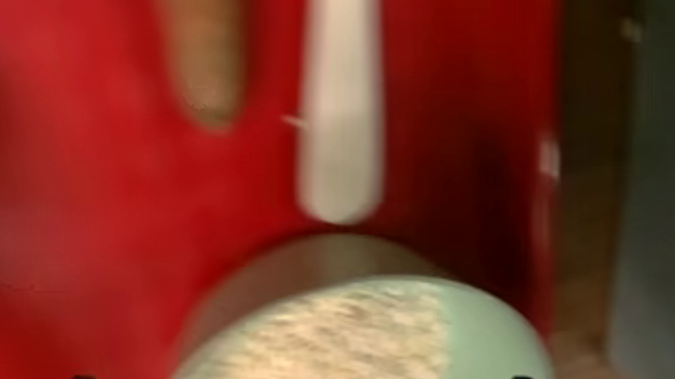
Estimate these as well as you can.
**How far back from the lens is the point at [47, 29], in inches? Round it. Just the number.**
6

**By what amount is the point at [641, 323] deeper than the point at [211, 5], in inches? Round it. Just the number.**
4

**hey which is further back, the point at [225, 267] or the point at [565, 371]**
point at [565, 371]

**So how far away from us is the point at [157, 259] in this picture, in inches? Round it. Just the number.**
8

